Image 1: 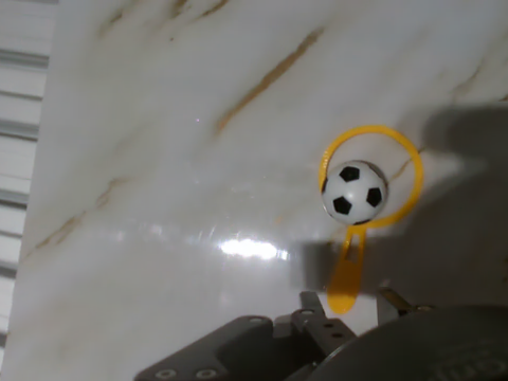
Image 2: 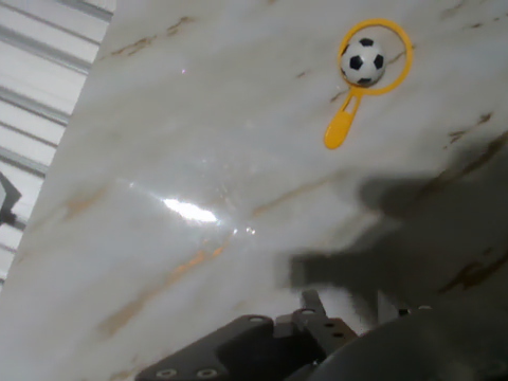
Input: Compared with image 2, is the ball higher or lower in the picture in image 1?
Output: lower
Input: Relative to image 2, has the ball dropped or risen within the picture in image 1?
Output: dropped
